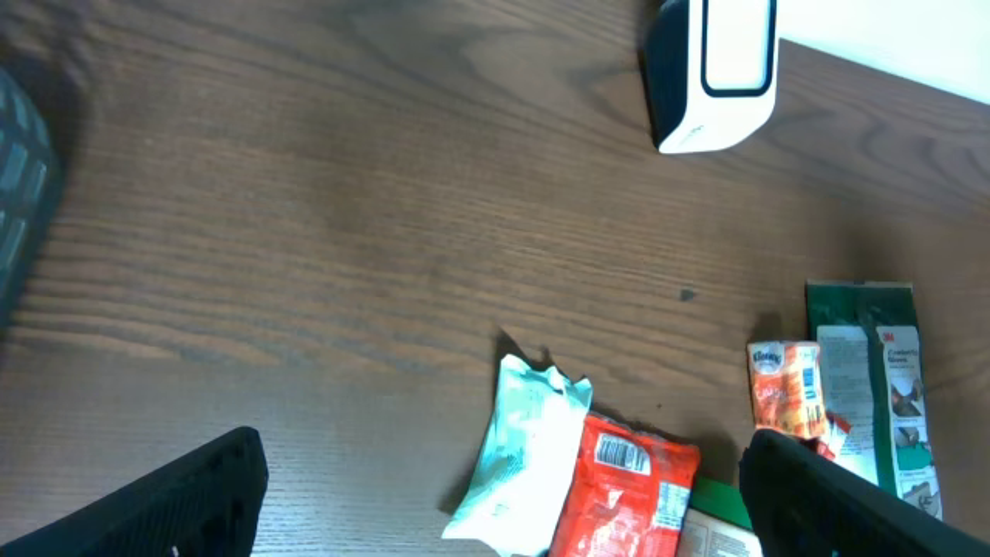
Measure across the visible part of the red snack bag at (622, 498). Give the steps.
Actual size ≈ 8.7 cm
Edges: (572, 485), (683, 515)
Apparent size = √((683 - 572)² + (515 - 485)²) = 115 px
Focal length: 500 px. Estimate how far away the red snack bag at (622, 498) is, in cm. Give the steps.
Distance = focal length × actual size / apparent size = 500 × 8.7 / 115 = 37.8 cm
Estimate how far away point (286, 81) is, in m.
0.352
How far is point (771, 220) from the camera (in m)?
0.472
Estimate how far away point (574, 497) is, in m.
0.358
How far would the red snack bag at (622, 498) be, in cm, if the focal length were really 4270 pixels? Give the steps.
Distance = focal length × actual size / apparent size = 4270 × 8.7 / 115 = 323.0 cm
